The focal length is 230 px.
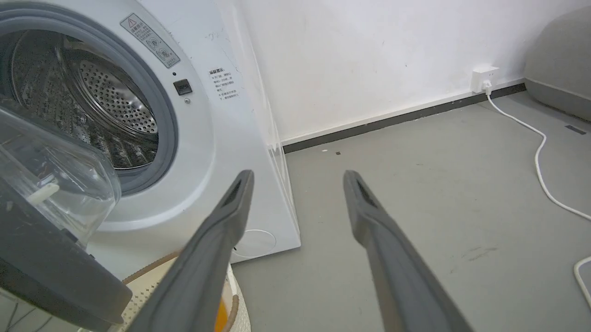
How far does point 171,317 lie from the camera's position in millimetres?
52

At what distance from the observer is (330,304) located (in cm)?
49.6

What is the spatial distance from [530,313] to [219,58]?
27.74 inches

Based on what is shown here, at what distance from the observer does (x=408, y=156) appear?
822 millimetres

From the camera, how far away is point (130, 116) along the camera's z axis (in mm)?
740

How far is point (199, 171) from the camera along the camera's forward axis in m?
0.45

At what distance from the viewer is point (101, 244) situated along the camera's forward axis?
50.6 centimetres

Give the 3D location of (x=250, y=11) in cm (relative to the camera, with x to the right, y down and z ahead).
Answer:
(-14.0, -49.1, 71.8)

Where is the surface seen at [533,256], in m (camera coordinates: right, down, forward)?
(0.524, 0.202, 0.467)

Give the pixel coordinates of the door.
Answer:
(51, 258)

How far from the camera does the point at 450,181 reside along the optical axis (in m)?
0.69

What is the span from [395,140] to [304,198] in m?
0.45

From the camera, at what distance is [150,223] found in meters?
0.49

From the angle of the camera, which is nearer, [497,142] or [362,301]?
[362,301]

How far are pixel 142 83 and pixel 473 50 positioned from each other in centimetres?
111.2

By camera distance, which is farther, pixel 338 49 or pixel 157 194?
pixel 338 49

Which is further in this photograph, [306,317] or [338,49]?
[338,49]

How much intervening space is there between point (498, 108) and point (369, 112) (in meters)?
0.54

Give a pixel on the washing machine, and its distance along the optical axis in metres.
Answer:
[203,152], 0.426 metres
